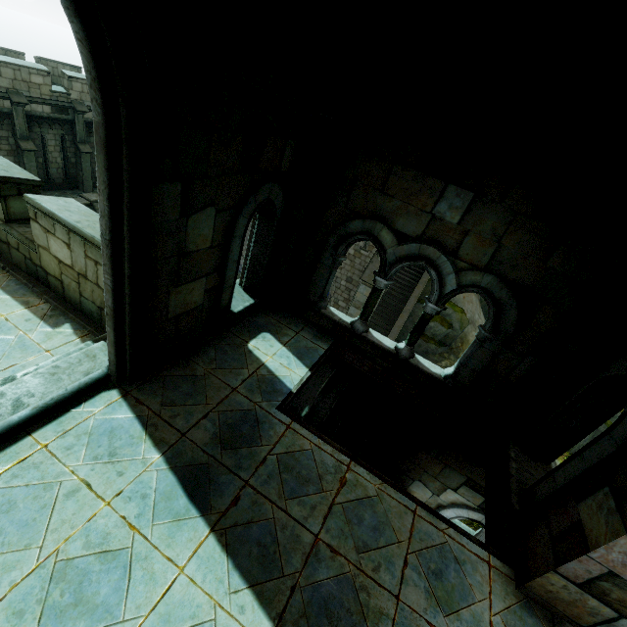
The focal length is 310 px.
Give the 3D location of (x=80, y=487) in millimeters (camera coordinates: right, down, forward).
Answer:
(-2245, 1678, 3025)

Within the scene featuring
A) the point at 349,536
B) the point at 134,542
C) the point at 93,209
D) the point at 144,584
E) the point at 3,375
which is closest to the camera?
the point at 144,584

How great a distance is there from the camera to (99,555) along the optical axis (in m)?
2.68

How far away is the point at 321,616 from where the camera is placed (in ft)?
9.21

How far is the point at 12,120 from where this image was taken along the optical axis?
1532 centimetres

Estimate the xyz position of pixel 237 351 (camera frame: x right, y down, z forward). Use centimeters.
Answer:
(-125, 62, 515)

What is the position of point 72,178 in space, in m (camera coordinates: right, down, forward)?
(-14.56, -8.16, 18.98)

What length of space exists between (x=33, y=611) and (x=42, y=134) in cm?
2232

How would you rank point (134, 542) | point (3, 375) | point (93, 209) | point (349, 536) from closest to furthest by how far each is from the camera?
point (134, 542)
point (349, 536)
point (3, 375)
point (93, 209)

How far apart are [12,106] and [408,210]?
2049 cm

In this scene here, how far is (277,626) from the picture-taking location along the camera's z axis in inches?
105

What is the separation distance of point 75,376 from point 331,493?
11.2ft

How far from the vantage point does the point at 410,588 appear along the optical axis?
320 cm

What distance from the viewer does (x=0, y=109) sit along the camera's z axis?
14680 mm

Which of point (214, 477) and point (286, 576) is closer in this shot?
point (286, 576)

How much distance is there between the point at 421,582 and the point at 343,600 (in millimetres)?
915

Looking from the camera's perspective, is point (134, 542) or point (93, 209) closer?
point (134, 542)

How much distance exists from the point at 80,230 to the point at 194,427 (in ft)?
10.2

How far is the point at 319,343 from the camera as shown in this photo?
600 cm

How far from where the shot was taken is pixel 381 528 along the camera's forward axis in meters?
3.59

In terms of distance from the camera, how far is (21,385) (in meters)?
3.53

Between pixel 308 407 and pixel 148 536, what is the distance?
2.63 m

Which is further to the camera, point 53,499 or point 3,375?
point 3,375
